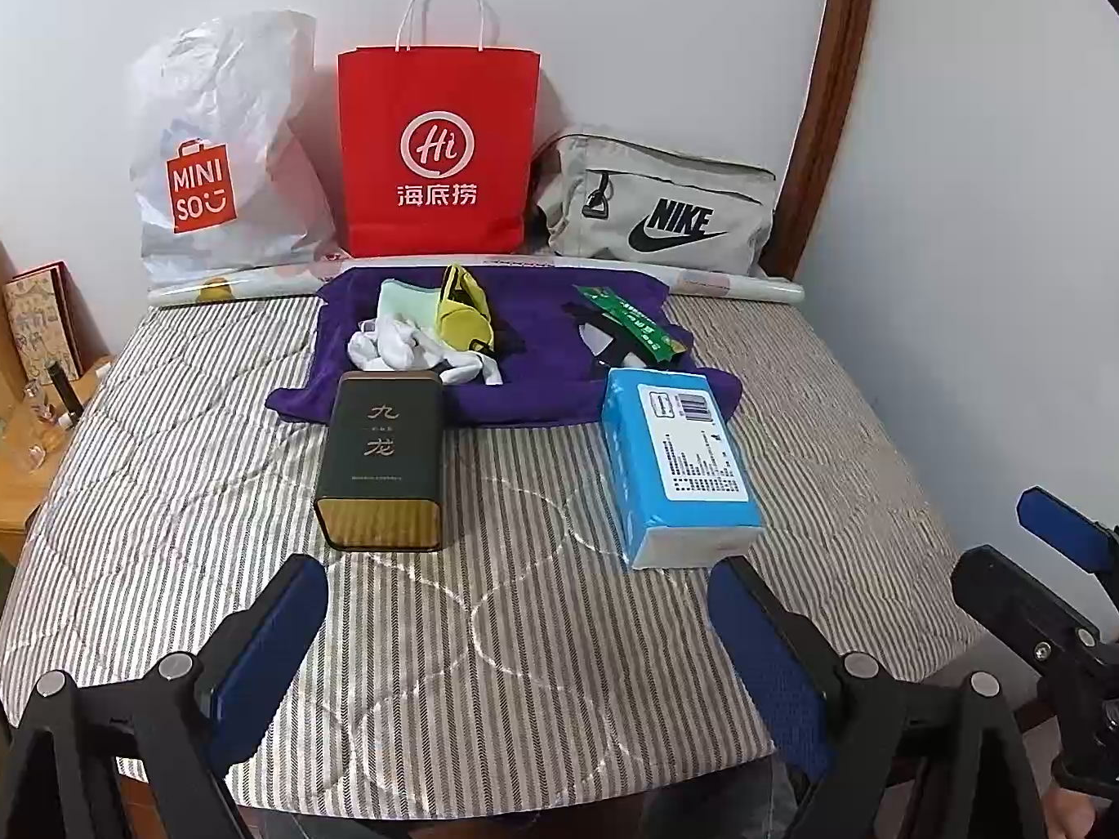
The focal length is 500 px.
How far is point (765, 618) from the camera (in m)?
0.084
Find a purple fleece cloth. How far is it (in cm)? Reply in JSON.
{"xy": [546, 387], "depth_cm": 41.4}
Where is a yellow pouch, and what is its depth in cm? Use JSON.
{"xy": [465, 328], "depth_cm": 43.9}
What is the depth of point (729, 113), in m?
0.634
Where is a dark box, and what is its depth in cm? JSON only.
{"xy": [378, 483], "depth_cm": 29.7}
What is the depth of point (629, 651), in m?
0.300
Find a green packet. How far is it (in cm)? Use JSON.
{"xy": [614, 305], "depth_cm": 49.8}
